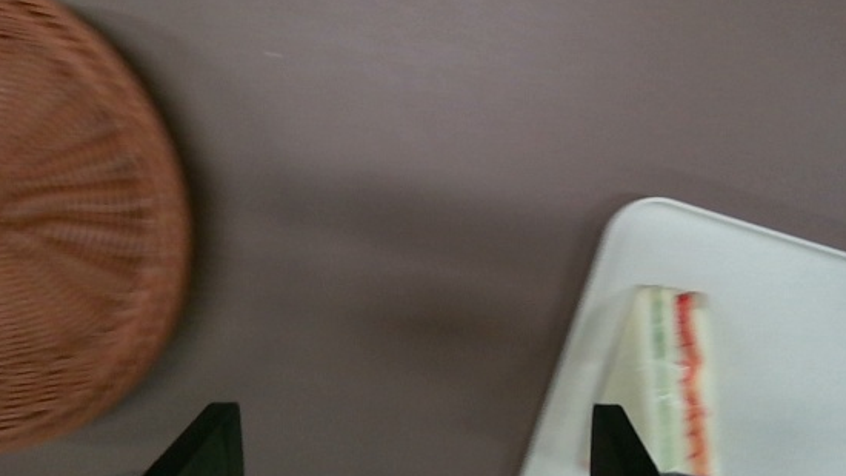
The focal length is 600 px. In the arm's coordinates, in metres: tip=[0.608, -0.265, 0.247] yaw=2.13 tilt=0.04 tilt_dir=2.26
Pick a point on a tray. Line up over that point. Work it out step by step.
Tray: pixel (831, 351)
Spot straight below the gripper: (432, 239)
Error right in the picture: about 0.287 m
Error up in the picture: about -0.090 m
Picture right, in the arm's axes = (cos(yaw), sin(yaw)) = (cos(2.13), sin(2.13)) = (-0.531, 0.848)
Picture up, in the arm's axes = (-sin(yaw), cos(yaw)) = (-0.848, -0.531)
Move = error right * picture right + error up * picture up = 0.287 * (-0.531, 0.848) + (-0.090) * (-0.848, -0.531) = (-0.076, 0.291) m
New position = tip + move = (0.608, -0.265) + (-0.076, 0.291) = (0.532, 0.026) m
Distance to move = sqrt((-0.076)^2 + 0.291^2) = 0.301 m
Lined up to begin with (within 0.02 m)? 0.301 >= 0.02, so no
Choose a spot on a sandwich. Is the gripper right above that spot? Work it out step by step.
Sandwich: pixel (674, 376)
Spot straight below the gripper: (432, 239)
Error right in the picture: about 0.151 m
Error up in the picture: about -0.081 m
Picture right, in the arm's axes = (cos(yaw), sin(yaw)) = (cos(2.13), sin(2.13)) = (-0.531, 0.848)
Picture up, in the arm's axes = (-sin(yaw), cos(yaw)) = (-0.848, -0.531)
Move = error right * picture right + error up * picture up = 0.151 * (-0.531, 0.848) + (-0.081) * (-0.848, -0.531) = (-0.011, 0.171) m
New position = tip + move = (0.608, -0.265) + (-0.011, 0.171) = (0.597, -0.094) m
Distance to move = sqrt((-0.011)^2 + 0.171^2) = 0.171 m
Lined up (within 0.02 m)? 0.171 >= 0.02, so no
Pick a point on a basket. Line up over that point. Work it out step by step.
Basket: pixel (63, 259)
Spot straight below the gripper: (432, 239)
Error right in the picture: about -0.240 m
Error up in the picture: about -0.005 m
Picture right, in the arm's axes = (cos(yaw), sin(yaw)) = (cos(2.13), sin(2.13)) = (-0.531, 0.848)
Picture up, in the arm's axes = (-sin(yaw), cos(yaw)) = (-0.848, -0.531)
Move = error right * picture right + error up * picture up = -0.240 * (-0.531, 0.848) + (-0.005) * (-0.848, -0.531) = (0.132, -0.201) m
New position = tip + move = (0.608, -0.265) + (0.132, -0.201) = (0.740, -0.466) m
Distance to move = sqrt(0.132^2 + (-0.201)^2) = 0.240 m
Lined up to begin with (within 0.02 m)? 0.240 >= 0.02, so no
